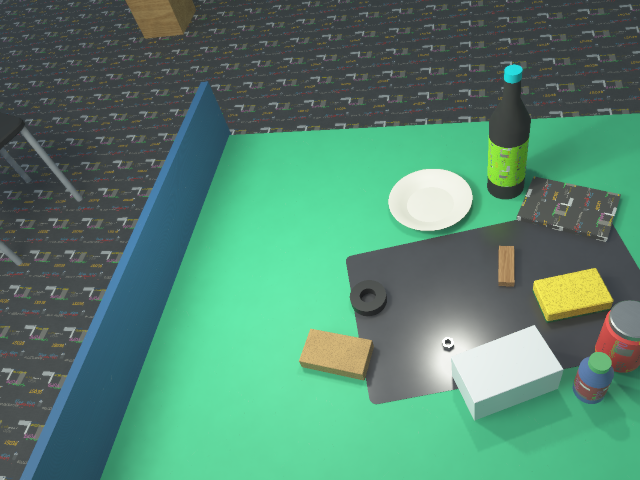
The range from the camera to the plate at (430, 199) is 1.222 m.
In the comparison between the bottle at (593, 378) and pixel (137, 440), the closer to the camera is the bottle at (593, 378).
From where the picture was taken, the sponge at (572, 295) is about 0.980 m away.
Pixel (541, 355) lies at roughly 0.881 m from the camera.
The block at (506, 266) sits 1.065 m from the camera.
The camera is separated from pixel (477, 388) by 0.871 m.
